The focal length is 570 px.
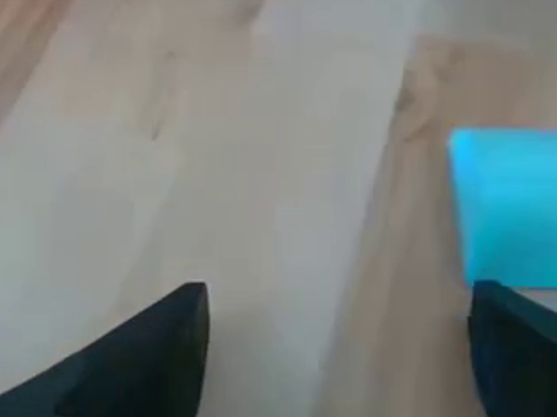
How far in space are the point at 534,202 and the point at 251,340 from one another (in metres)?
0.05

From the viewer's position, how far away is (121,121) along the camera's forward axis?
0.13 metres

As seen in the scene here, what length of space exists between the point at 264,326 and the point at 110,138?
2.24 inches

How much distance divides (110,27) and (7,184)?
52 millimetres

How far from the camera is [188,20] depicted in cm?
15.1

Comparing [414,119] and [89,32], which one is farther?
[89,32]

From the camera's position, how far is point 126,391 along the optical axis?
0.07 m

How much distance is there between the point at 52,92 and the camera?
0.455ft

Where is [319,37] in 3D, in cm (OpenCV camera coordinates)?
(1.0, -4.3, 14.6)

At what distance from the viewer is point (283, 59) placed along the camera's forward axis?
0.466 ft

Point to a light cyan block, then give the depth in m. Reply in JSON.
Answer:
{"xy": [541, 209], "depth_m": 0.096}

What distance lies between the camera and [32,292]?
0.11 metres

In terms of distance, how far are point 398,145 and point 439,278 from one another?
3.2 centimetres

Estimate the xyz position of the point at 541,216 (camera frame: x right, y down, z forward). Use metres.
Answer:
(0.044, 0.001, 0.096)

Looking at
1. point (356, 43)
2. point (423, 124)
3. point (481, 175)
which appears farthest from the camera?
point (356, 43)

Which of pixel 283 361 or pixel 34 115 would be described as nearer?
pixel 283 361

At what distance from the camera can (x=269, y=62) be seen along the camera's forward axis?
0.14 m

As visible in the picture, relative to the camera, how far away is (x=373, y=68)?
5.46 inches
